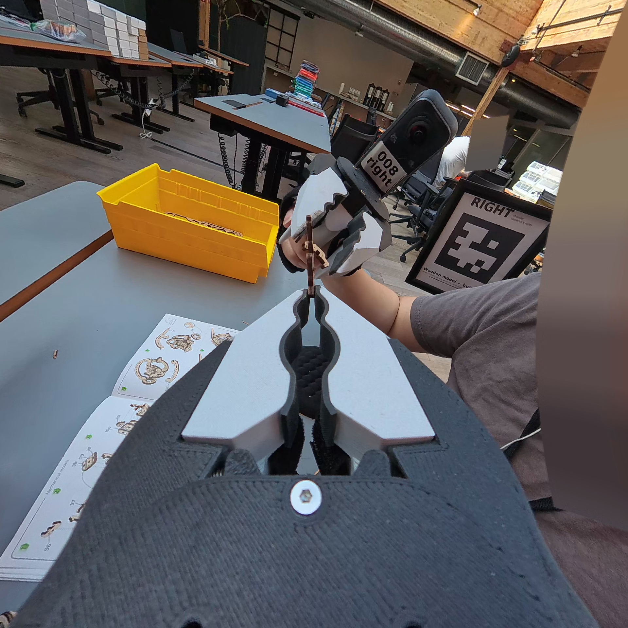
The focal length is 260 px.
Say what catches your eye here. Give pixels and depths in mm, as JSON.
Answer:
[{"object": "grey table", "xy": [102, 305], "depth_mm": 398}]

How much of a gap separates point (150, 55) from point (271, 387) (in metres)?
4.419

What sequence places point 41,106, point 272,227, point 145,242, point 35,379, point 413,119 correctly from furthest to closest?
1. point 41,106
2. point 272,227
3. point 145,242
4. point 35,379
5. point 413,119

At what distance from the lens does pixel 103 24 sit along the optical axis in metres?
2.027

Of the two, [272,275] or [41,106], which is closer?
[272,275]

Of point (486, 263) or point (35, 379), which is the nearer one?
point (35, 379)

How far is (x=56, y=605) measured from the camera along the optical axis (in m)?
0.041

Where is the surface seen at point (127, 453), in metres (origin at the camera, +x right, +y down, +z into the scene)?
(-0.044, 0.033, 0.062)

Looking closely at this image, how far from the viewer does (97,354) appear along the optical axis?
1.128ft

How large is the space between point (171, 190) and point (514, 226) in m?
0.820

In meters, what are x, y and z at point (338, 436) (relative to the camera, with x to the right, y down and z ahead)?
(0.007, 0.034, 0.072)

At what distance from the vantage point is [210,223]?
25.74 inches

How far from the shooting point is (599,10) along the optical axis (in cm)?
408.5

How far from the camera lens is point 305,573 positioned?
0.136 ft

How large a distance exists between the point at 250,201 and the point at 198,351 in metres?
0.405

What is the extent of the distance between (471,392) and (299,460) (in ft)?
0.817

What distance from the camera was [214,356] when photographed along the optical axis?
8.9 centimetres

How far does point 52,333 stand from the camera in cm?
34.3
